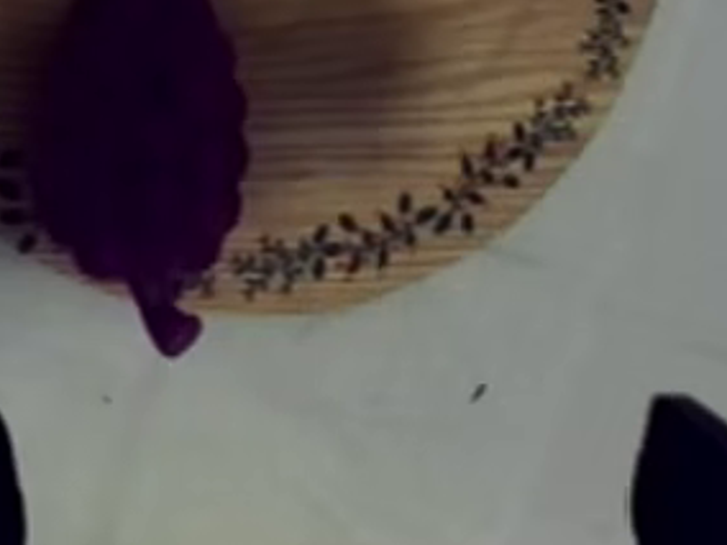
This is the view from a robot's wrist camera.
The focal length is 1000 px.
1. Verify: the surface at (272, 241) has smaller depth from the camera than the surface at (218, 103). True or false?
false
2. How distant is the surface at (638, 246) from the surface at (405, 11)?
about 142mm
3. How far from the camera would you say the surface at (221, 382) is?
about 353mm
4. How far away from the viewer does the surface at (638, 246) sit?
about 399mm
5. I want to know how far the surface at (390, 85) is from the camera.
about 338mm
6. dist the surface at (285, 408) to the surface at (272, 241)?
about 69mm
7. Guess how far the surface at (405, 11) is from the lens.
about 333mm
